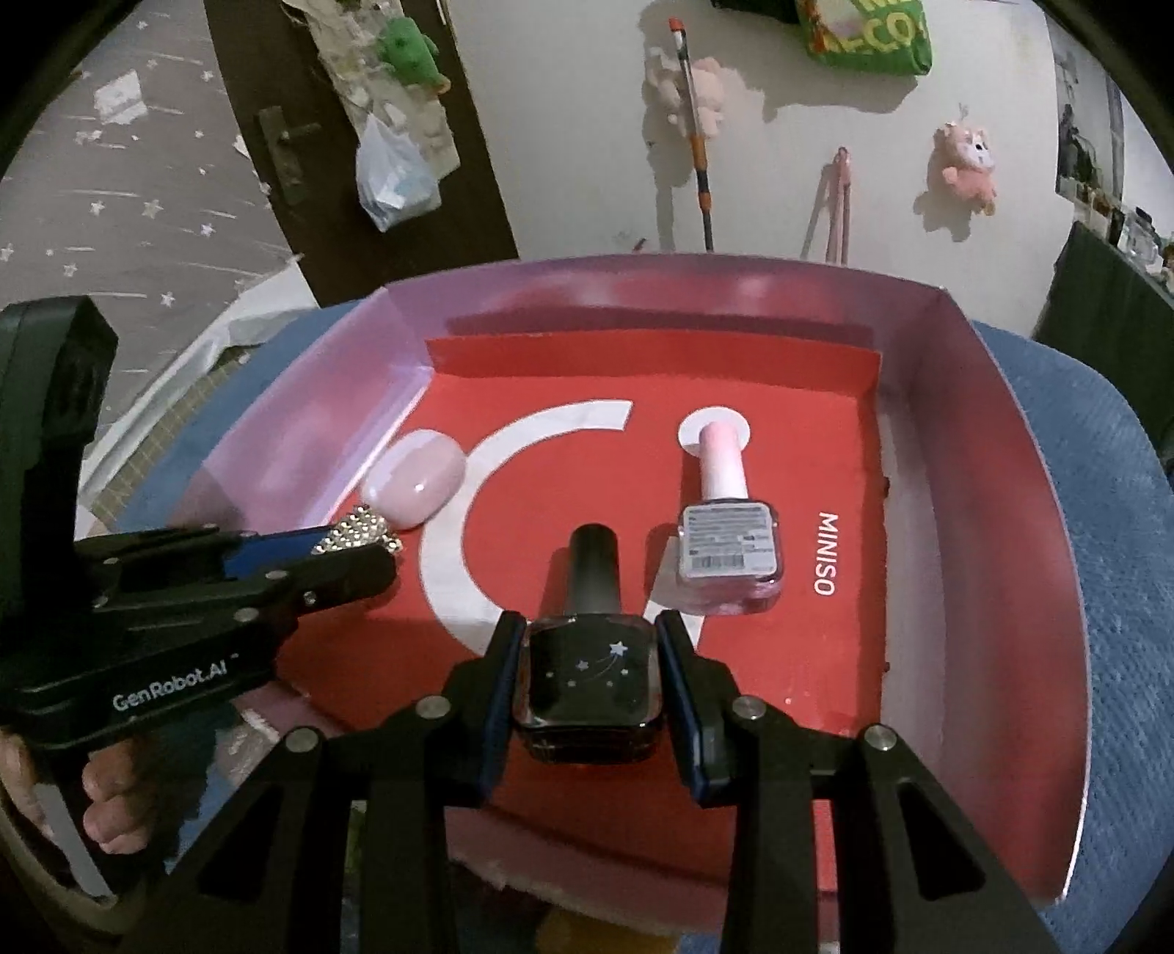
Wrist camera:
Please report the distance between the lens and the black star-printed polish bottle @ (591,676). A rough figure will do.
~10 cm
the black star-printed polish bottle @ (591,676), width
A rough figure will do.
~3 cm
